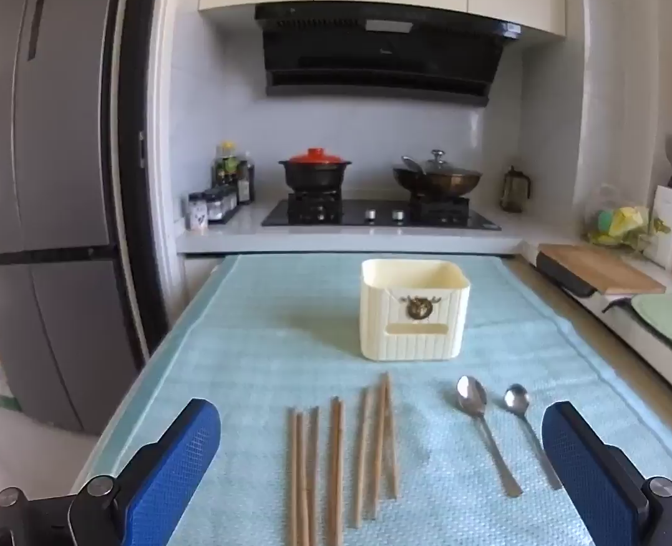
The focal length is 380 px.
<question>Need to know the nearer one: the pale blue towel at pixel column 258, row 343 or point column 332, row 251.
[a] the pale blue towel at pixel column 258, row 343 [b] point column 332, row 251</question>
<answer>a</answer>
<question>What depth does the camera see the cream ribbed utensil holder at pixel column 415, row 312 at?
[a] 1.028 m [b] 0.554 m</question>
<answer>b</answer>
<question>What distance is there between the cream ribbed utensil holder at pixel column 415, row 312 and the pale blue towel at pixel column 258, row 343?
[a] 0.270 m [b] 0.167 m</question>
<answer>a</answer>
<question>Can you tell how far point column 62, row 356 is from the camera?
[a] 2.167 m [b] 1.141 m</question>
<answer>b</answer>
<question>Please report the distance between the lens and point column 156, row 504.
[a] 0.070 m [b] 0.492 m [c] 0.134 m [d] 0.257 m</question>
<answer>a</answer>
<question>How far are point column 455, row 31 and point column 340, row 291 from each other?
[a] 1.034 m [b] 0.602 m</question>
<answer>a</answer>
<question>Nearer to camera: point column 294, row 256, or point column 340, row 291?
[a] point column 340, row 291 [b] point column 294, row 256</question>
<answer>a</answer>
